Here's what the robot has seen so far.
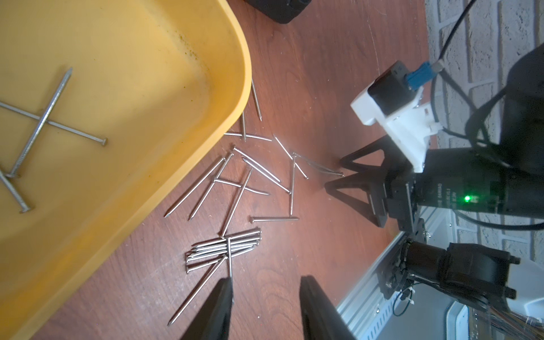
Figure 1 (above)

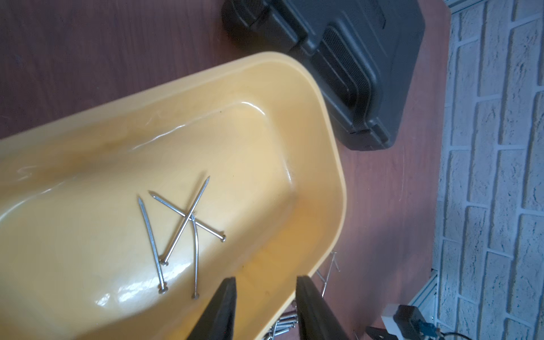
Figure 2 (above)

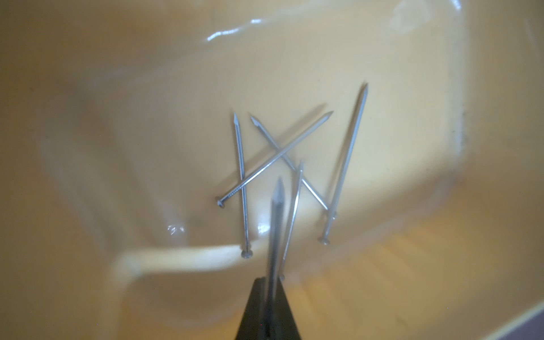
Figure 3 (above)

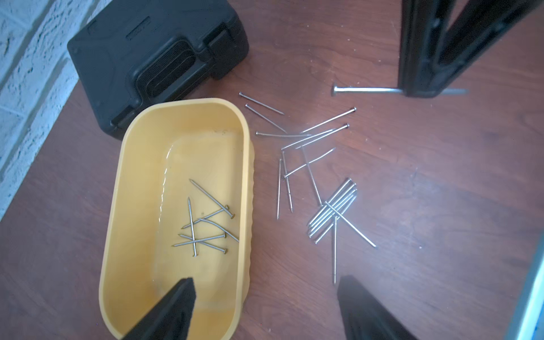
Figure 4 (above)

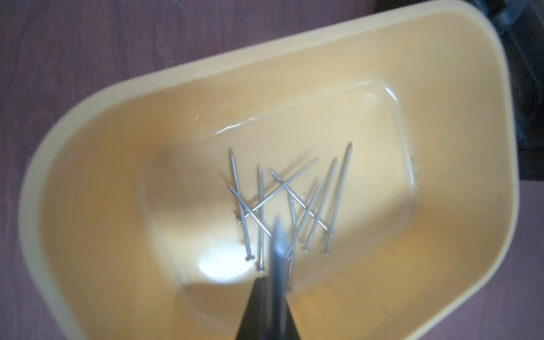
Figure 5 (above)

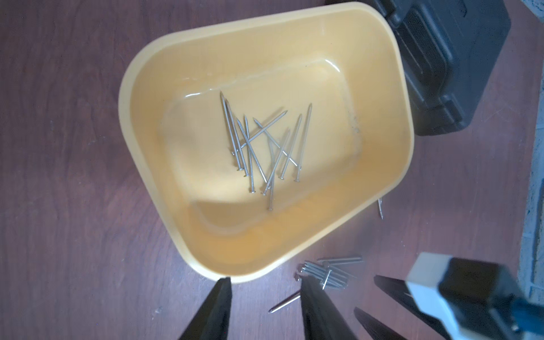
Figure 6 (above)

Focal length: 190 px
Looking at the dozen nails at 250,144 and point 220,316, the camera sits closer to point 220,316.
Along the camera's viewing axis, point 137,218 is 16.9 cm out.
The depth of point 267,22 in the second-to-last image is 13.8 cm.
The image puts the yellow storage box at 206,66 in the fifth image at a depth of 7.1 cm.
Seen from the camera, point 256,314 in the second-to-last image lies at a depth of 6.7 cm.
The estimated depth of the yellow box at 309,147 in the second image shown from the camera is 18.4 cm.
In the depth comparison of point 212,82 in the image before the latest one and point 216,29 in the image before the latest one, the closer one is point 212,82 in the image before the latest one.
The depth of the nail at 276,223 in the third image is 11.7 cm.
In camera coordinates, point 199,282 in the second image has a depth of 17.3 cm.
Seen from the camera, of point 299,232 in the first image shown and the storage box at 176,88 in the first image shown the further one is point 299,232 in the first image shown.
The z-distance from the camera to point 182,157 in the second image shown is 15.8 cm.
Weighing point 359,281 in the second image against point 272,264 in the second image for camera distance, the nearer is point 272,264 in the second image.
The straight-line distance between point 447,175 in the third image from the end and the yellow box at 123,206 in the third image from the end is 37.5 cm.
